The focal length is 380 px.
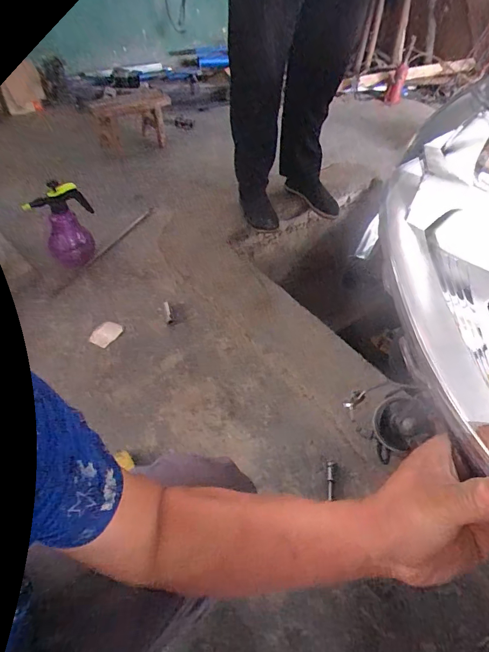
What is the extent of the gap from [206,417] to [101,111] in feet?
4.36

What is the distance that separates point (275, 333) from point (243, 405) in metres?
0.25

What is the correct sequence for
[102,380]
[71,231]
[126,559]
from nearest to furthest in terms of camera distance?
[126,559]
[102,380]
[71,231]

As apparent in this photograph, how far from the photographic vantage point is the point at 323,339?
1049 mm

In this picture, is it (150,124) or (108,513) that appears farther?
(150,124)

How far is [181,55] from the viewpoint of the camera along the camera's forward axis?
7.332 ft

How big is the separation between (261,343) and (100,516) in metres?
0.79

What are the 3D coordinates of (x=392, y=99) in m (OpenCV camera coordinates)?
(0.944, -1.446, 2.431)

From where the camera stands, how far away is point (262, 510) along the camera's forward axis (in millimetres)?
329

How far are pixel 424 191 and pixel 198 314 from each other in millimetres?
768

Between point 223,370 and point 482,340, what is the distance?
0.67 m

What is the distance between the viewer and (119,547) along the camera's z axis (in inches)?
12.76

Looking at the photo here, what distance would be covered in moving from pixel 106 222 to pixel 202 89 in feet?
3.37

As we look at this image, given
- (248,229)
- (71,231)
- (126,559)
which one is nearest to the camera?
(126,559)

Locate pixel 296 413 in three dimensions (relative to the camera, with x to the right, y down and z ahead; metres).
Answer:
(0.126, 0.213, 0.926)

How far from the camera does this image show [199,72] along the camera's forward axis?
223.7 centimetres

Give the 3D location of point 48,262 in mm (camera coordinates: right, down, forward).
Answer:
(-604, -198, 1179)

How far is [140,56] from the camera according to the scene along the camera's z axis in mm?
2204

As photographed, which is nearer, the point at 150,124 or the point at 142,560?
the point at 142,560

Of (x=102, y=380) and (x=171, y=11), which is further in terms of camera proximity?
(x=171, y=11)

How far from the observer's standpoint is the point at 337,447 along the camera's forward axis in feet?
2.89

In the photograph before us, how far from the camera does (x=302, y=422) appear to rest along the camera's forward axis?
91.0 centimetres

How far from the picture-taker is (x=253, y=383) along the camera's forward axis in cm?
98.5
